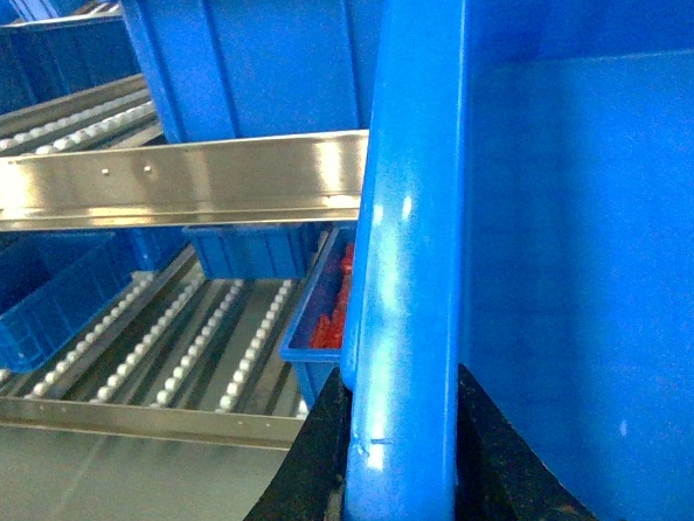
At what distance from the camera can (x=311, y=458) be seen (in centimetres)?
6.8

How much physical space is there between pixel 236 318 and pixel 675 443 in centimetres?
108.5

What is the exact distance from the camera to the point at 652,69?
0.786 ft

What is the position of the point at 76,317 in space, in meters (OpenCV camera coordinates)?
(-0.710, 0.149, 1.236)

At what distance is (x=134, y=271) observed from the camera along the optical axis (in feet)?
4.745

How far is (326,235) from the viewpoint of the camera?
102.4cm

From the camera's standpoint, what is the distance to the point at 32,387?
111.4 centimetres

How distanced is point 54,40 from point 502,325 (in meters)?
1.281

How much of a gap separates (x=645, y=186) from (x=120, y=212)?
537mm

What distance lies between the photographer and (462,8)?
90mm

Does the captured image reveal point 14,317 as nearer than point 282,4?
No

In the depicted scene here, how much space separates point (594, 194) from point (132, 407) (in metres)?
1.006

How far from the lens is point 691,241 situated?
224 millimetres

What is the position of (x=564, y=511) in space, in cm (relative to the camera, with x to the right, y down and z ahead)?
(2.9, 3.4, 6.1)

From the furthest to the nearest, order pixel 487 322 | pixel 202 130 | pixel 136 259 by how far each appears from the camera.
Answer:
1. pixel 136 259
2. pixel 202 130
3. pixel 487 322

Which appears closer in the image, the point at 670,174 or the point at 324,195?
the point at 670,174

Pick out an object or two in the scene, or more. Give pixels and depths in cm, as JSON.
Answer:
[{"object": "large blue box", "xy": [250, 67], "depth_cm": 48.4}, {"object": "low blue bin", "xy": [39, 293], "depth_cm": 113.6}, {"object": "steel rail", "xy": [180, 178], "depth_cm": 53.1}]

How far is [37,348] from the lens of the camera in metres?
1.134
